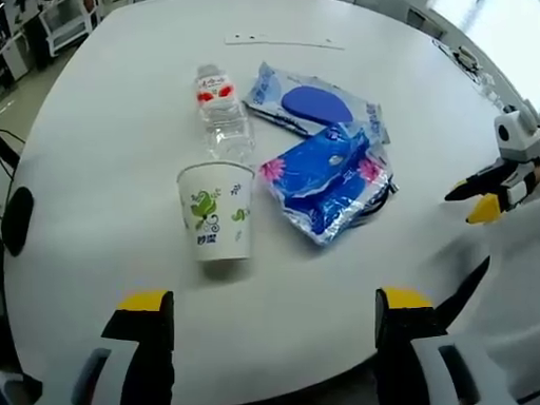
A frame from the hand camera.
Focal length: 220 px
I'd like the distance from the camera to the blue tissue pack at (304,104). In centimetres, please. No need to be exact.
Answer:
Approximately 30 centimetres.
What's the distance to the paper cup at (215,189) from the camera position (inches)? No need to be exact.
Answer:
Roughly 7 inches from the viewpoint.
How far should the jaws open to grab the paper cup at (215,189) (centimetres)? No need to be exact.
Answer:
About 6 centimetres across.
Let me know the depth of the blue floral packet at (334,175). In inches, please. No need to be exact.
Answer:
9 inches or so.
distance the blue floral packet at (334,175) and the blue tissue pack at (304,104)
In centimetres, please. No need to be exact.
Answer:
14 centimetres
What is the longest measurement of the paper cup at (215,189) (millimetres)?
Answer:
80 millimetres, roughly.
